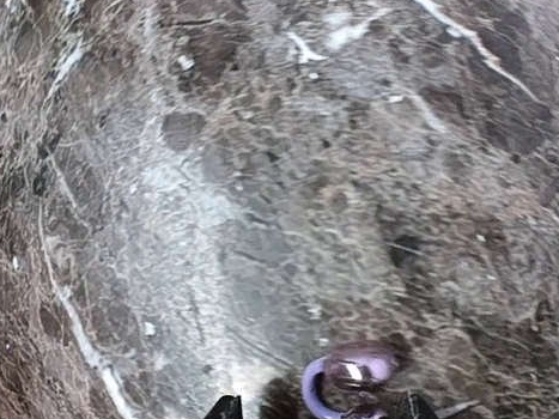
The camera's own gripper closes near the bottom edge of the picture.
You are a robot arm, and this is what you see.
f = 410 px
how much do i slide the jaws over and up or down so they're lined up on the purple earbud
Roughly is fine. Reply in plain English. 0.01 metres right and 0.01 metres up, roughly.
